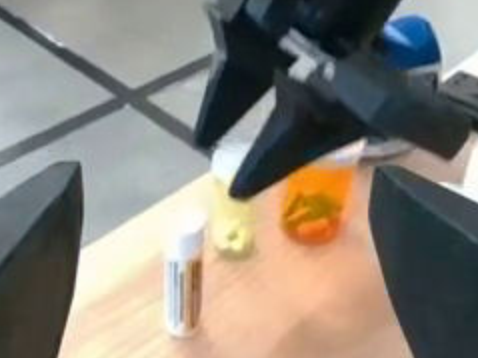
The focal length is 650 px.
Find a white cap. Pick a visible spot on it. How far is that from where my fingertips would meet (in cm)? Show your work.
Where the fingertips would meet: at (240, 196), depth ~ 11.0 cm
White cap: at (187, 237), depth ~ 28.7 cm
Ahead = object depth - fingertip depth = 28.7 - 11.0 = 17.7 cm
Right of the fingertips ~ -0.7 cm
Down from the fingertips ~ 4.9 cm
Total distance = sqrt(ahead**2 + right**2 + down**2) = sqrt(17.7**2 + (-0.7)**2 + 4.9**2) = 18.4 cm
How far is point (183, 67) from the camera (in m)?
2.47
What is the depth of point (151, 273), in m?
0.36
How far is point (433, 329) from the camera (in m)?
0.09
